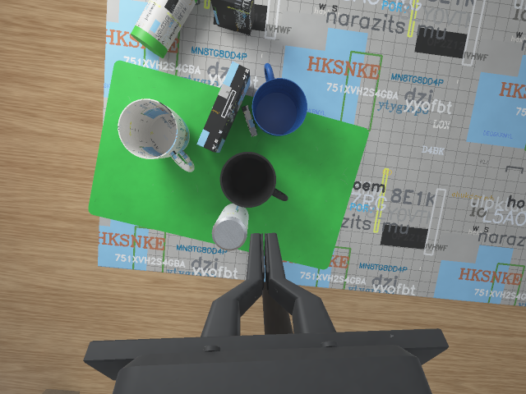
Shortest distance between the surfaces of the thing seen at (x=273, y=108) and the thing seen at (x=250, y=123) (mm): 5 millimeters
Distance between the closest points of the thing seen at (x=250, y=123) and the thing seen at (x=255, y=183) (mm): 35 millimeters
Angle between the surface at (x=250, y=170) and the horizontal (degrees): 0°
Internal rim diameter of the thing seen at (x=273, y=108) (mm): 87 millimeters
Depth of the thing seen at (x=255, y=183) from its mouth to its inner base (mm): 96 millimeters
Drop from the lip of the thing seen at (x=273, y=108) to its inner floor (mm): 69 millimeters
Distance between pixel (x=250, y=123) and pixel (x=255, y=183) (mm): 112 millimeters
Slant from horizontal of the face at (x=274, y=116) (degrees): 0°
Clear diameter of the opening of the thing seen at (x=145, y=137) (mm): 84 millimeters
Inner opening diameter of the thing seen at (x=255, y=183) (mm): 83 millimeters
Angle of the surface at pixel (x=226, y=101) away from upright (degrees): 90°
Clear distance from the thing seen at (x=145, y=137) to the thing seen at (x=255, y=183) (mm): 52 millimeters
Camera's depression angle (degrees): 82°
